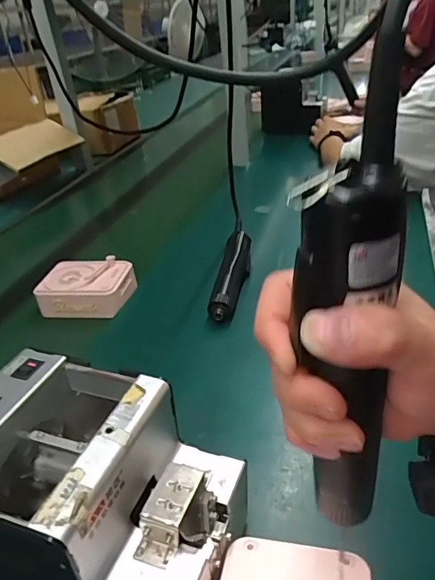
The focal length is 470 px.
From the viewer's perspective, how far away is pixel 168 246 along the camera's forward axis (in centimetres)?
118.5

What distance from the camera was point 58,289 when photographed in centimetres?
68.9

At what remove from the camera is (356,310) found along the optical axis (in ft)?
0.564

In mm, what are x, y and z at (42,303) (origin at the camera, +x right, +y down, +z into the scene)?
(-254, 20, 691)

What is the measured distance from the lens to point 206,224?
3.741 ft

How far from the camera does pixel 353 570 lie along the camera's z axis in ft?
0.969

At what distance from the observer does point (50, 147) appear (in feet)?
3.760

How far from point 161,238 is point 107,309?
52.0 cm

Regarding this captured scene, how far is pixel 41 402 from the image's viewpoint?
0.345 m

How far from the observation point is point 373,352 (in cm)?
16.4

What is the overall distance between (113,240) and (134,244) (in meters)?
0.050

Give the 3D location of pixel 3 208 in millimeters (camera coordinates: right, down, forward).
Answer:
(-494, -187, 1126)

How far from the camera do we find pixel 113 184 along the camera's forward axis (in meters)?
1.263

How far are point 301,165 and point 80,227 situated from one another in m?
0.613

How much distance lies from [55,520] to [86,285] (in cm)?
47.5

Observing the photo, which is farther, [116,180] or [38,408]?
[116,180]

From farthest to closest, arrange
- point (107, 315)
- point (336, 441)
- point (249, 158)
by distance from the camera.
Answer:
point (249, 158)
point (107, 315)
point (336, 441)

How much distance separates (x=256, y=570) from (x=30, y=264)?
1.068 meters

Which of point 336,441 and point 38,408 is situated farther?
point 38,408

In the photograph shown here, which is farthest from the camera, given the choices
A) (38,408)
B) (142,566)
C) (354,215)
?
(38,408)

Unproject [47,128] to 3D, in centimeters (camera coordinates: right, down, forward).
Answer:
(-40.3, -38.2, 116.8)

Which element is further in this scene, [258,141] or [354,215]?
[258,141]

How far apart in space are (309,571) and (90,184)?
44.02 inches
